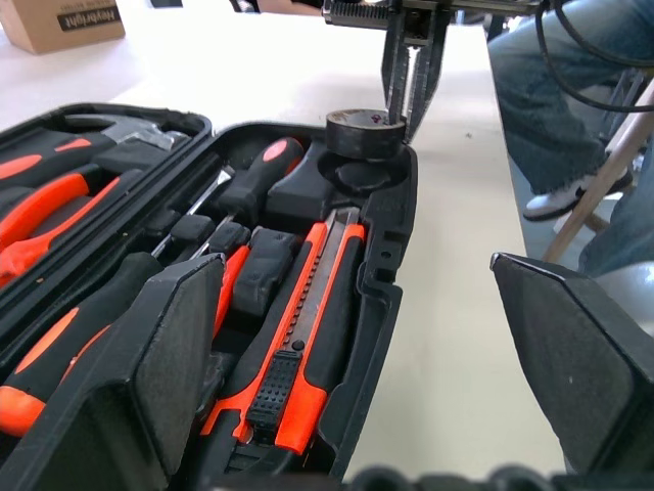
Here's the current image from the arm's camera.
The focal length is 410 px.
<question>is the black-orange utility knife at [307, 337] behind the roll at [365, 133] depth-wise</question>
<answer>no</answer>
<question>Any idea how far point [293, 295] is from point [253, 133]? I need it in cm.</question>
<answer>14.9 centimeters</answer>
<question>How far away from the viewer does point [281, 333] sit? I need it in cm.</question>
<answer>16.5 centimeters or so.</answer>
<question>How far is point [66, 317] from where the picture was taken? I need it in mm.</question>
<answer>It's about 161 millimeters away.</answer>
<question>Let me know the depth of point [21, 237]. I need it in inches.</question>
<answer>It's roughly 8.2 inches from the lens.</answer>
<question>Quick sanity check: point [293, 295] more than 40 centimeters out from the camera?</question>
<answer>no</answer>
